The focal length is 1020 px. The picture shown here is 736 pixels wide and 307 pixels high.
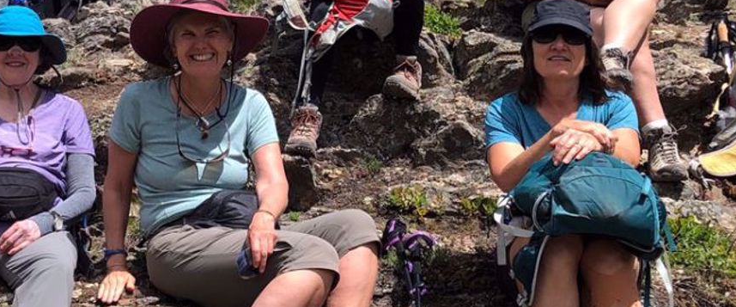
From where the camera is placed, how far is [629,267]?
13.6 ft

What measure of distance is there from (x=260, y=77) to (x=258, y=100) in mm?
2272

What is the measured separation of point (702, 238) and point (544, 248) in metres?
1.69

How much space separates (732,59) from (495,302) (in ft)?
9.41

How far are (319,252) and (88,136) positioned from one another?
4.89 ft

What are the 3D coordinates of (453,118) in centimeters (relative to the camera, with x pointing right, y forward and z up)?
(53, 659, 23)

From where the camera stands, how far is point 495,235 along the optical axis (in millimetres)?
5687

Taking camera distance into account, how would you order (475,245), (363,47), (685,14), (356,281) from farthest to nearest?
(685,14)
(363,47)
(475,245)
(356,281)

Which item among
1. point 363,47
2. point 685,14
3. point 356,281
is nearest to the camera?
point 356,281

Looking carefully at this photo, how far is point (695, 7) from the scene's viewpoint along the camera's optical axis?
8.82 m

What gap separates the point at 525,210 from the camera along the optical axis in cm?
422

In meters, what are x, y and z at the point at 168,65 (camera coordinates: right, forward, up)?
(-1.00, 5.03, 0.44)

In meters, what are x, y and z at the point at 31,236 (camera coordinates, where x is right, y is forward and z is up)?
(-1.48, 4.40, -0.36)

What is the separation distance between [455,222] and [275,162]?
1.49 meters

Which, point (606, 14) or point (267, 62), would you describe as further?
point (267, 62)

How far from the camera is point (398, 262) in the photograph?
529cm

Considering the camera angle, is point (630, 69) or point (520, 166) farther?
point (630, 69)

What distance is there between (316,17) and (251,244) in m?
2.57

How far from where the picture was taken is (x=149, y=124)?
15.3 feet

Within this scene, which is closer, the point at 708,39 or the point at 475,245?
the point at 475,245

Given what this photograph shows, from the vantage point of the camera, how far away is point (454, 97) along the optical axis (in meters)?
6.90

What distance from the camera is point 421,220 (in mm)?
5844

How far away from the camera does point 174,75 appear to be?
4776 millimetres
